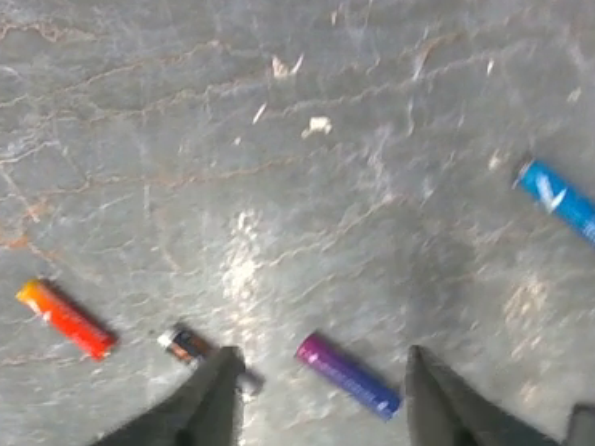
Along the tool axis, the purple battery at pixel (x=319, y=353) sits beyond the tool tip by 5.0 cm.
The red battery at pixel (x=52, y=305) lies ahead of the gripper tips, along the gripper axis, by 7.3 cm.
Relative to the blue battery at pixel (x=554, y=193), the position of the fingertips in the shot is lower.
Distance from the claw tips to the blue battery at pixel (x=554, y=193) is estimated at 11.0 cm.
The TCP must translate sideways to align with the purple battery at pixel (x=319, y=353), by 0.2 cm left.
